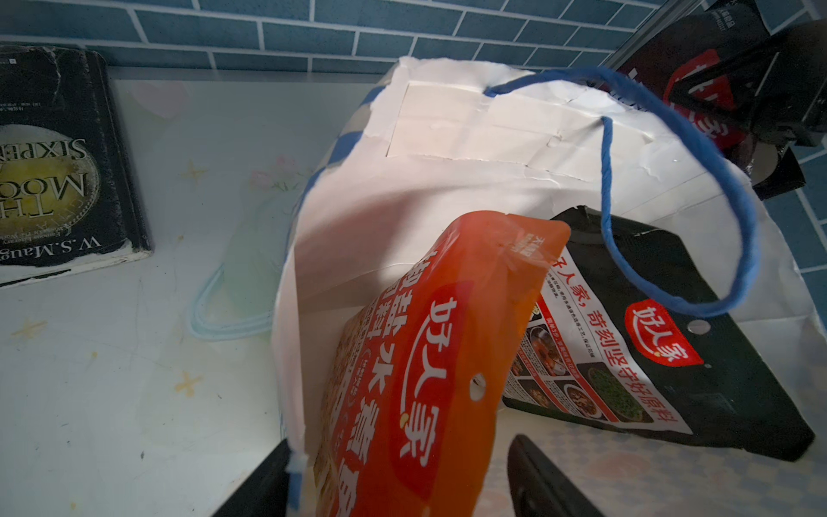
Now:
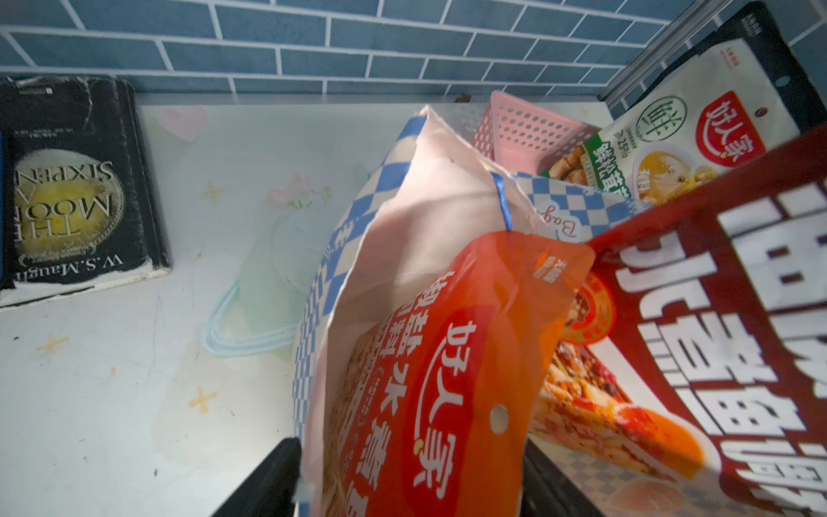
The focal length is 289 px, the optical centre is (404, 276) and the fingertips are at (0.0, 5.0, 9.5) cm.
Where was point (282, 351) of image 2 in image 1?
[268, 335]
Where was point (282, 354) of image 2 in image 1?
[269, 338]
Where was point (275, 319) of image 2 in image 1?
[261, 303]
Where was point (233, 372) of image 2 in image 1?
[219, 355]
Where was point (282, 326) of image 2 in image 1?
[268, 310]
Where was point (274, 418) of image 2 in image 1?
[261, 400]
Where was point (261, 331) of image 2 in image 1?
[247, 315]
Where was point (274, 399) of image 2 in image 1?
[261, 381]
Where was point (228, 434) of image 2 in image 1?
[215, 417]
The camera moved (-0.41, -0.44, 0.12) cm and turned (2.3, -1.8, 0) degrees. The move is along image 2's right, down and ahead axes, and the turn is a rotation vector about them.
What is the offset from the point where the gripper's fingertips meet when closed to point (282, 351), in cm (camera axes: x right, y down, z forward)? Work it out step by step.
Match in image 1: (268, 335)
Lens distortion: small
With the camera's turn undone = (268, 335) rotated by (-2.3, 1.8, 0) degrees = (278, 346)
Parallax in y = 346 - 351 = -5 px, too small to triangulate
Estimated depth ~ 31.4 cm
Right of the camera ~ -13.2 cm
Down from the camera ~ 7.6 cm
From the fingertips = (right, down, depth) - fingertips = (-13.2, 7.6, 31.4) - (0.0, 5.0, 9.5) = (-13.2, 2.6, 21.9) cm
Between the fingers? no
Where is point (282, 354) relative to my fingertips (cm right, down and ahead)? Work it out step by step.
Match in image 1: (269, 338)
Lens distortion: small
With the camera's turn undone = (269, 338) rotated by (-2.3, 1.8, 0) degrees = (279, 349)
Parallax in y = 349 - 354 = -5 px, too small to triangulate
Estimated depth ~ 31.4 cm
Right of the camera ~ -13.2 cm
Down from the camera ~ 7.9 cm
From the fingertips = (right, down, depth) - fingertips = (-13.2, 7.9, 31.4) - (0.0, 5.0, 9.5) = (-13.2, 2.9, 21.9) cm
Between the fingers? no
